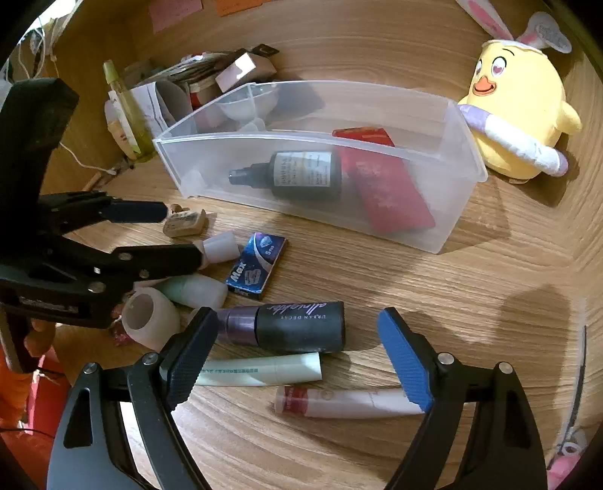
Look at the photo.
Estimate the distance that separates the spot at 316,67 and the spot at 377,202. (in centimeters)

30.3

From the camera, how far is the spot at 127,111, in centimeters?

26.0

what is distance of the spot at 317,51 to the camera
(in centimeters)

26.3

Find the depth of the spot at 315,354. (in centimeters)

10.7

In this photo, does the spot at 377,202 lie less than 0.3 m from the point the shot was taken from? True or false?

true

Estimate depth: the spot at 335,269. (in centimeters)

15.3

